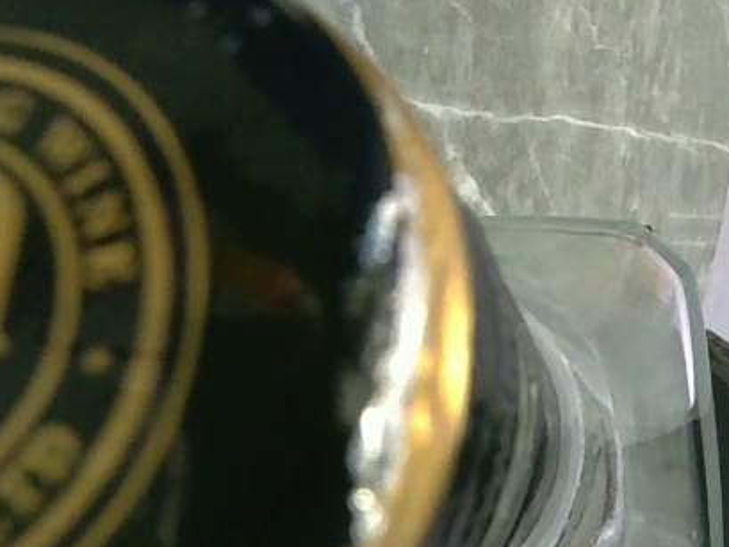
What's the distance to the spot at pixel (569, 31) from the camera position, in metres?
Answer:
From the viewpoint of this photo, the spot at pixel (569, 31) is 0.28 m away.
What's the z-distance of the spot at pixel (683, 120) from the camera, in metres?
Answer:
In camera coordinates, the spot at pixel (683, 120) has a depth of 0.38 m.
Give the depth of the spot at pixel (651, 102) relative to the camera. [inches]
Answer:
The spot at pixel (651, 102) has a depth from the camera of 14 in.
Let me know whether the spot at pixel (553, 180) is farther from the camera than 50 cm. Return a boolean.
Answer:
False
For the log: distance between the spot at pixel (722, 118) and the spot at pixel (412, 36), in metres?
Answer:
A string stretched from the spot at pixel (722, 118) to the spot at pixel (412, 36) would measure 0.27 m.
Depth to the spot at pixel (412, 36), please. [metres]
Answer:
The z-distance from the camera to the spot at pixel (412, 36) is 0.23 m.
